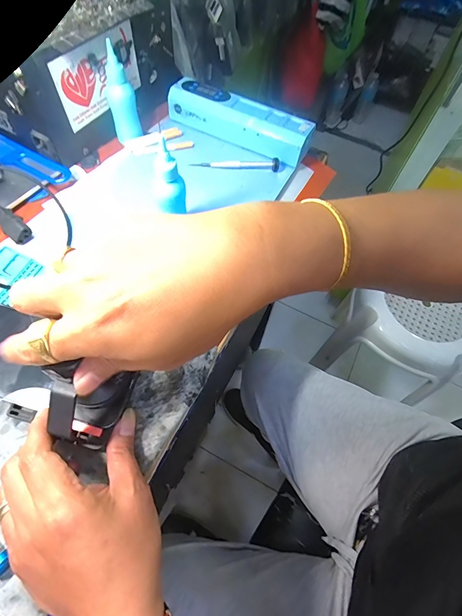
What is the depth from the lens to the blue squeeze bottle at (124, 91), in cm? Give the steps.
Edges: (106, 39), (134, 139)
Real span across the line of sight ≈ 13.4 cm
Span in the image = √((134 − 106)² + (139 − 39)²) = 104 px
Focal length ≈ 330 px
Depth = focal length × real span ÷ span in the image = 330 × 13.4 ÷ 104 = 42.5 cm
